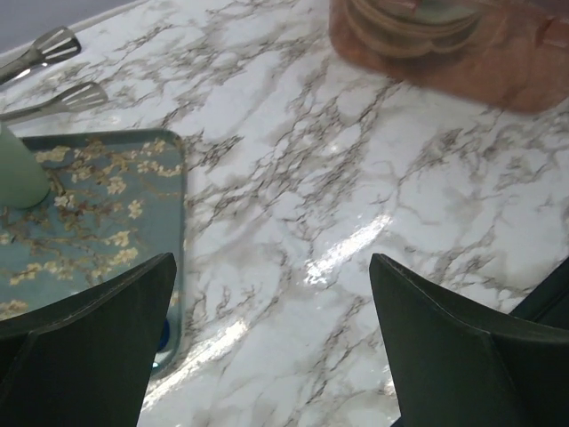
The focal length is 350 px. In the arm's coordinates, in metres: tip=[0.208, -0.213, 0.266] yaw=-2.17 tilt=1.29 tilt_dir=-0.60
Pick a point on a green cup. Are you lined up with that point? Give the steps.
Green cup: at (24, 184)
Where the gripper would land, going straight down: (280, 329)
Error right in the image ≈ -0.290 m
Error up in the image ≈ 0.150 m
Image right, in the arm's axes = (cos(yaw), sin(yaw)) = (cos(-2.17), sin(-2.17)) = (-0.564, -0.826)
Image up, in the arm's axes = (-sin(yaw), cos(yaw)) = (0.826, -0.564)
Move = error right × image right + error up × image up = -0.290 × (-0.564, -0.826) + 0.150 × (0.826, -0.564) = (0.287, 0.155) m
Goal = tip + move = (0.208, -0.213) + (0.287, 0.155) = (0.495, -0.058) m
Length of the move = √(0.287² + 0.155²) = 0.326 m
Lined up (within 0.02 m)? 0.326 ≥ 0.02, so no
